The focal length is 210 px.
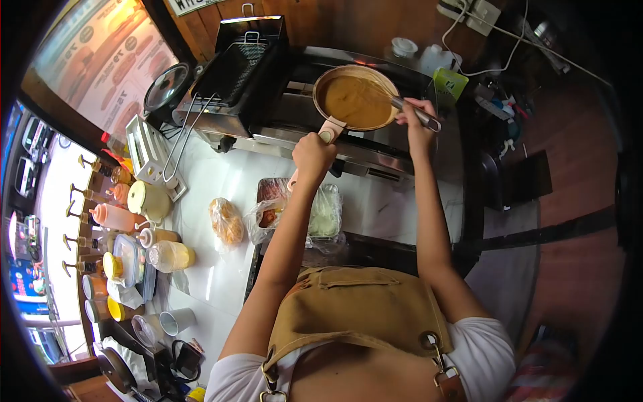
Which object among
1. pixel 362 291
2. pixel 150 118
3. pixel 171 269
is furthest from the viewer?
pixel 150 118

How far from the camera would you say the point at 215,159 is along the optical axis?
62.2 centimetres

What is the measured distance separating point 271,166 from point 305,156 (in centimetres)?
26.1

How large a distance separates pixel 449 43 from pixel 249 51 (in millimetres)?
622

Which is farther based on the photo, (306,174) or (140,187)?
(140,187)

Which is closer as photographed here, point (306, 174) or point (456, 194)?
point (306, 174)

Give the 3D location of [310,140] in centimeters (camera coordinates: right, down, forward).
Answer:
(-1.0, -10.9, 37.7)

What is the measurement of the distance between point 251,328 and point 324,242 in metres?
0.275

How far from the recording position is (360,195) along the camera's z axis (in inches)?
22.52

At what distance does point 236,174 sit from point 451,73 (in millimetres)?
731

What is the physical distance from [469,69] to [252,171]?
79.2 centimetres

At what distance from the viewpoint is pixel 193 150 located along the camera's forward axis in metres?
0.646

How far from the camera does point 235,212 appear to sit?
22.13 inches

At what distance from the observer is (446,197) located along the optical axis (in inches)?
21.93

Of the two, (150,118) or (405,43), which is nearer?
(405,43)

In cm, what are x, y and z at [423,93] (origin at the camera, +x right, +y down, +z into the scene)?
(31.1, -30.6, 48.6)

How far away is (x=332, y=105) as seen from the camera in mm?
462

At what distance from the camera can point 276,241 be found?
33.5 centimetres

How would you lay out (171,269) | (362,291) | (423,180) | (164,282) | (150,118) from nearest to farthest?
(362,291), (423,180), (171,269), (164,282), (150,118)

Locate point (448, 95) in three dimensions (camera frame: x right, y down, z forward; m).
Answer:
(0.428, -0.333, 0.506)

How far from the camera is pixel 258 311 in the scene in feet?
0.823

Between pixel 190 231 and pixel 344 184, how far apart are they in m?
0.499

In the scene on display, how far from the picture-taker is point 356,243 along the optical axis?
54.6 cm
